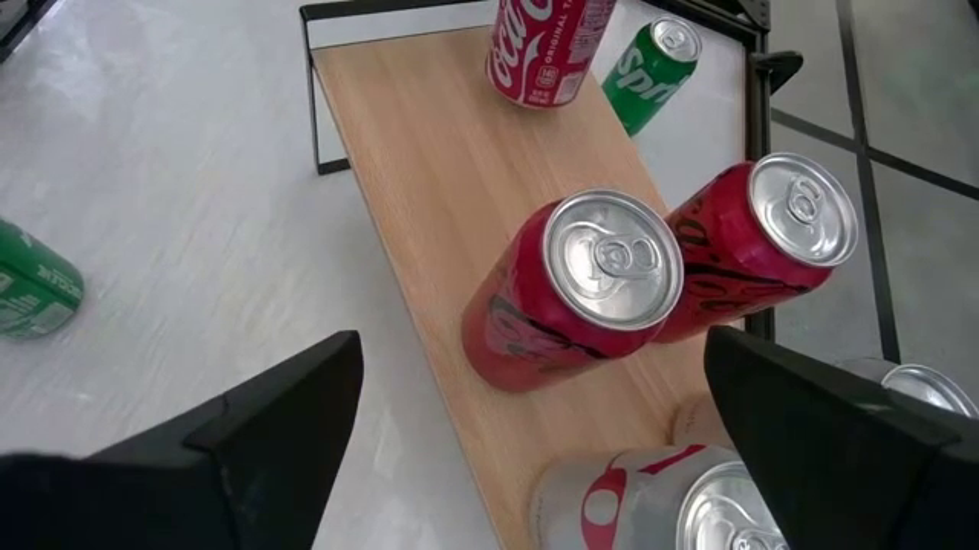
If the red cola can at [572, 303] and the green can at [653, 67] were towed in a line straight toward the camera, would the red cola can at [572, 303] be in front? yes
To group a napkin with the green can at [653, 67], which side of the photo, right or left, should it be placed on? right
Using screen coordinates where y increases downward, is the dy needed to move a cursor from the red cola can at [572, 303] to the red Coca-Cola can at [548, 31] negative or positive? negative
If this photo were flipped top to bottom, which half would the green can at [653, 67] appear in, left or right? right
